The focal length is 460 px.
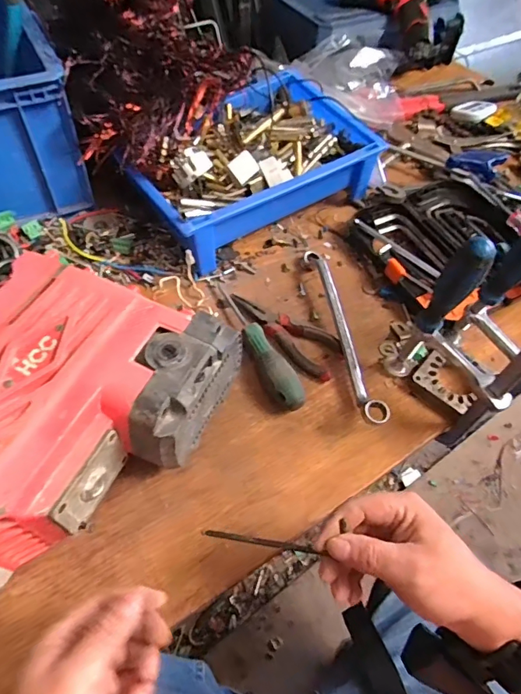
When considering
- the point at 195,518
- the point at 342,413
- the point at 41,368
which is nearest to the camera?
the point at 41,368

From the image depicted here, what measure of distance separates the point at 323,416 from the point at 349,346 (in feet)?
0.288

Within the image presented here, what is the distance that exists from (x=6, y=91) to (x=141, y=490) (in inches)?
17.24

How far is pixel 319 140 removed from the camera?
2.018 feet

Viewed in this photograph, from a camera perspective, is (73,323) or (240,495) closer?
(73,323)

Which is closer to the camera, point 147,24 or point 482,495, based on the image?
point 147,24

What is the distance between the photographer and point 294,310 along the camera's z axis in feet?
1.877

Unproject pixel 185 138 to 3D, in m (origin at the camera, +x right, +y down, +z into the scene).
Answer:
(-0.099, -0.274, 0.608)

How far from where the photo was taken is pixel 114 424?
1.222 feet

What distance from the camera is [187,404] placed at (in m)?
0.369

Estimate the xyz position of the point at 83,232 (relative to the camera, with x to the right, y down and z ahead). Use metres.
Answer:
(-0.234, -0.152, 0.612)

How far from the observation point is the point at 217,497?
1.415 feet

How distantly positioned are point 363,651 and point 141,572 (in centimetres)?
30.1

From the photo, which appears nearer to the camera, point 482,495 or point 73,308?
point 73,308

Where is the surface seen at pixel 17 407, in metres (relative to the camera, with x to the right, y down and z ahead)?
(-0.182, 0.045, 0.348)

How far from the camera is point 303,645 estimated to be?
3.071 ft

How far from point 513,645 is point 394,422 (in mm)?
219

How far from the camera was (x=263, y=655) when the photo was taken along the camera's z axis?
0.942 m

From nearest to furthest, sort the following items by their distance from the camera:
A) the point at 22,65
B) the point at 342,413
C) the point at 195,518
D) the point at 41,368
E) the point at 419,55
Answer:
the point at 41,368
the point at 195,518
the point at 342,413
the point at 22,65
the point at 419,55

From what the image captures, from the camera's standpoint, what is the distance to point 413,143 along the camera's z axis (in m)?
0.749

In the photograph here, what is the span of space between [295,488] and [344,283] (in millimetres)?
280

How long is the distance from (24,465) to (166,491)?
0.458 ft

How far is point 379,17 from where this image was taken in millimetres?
818
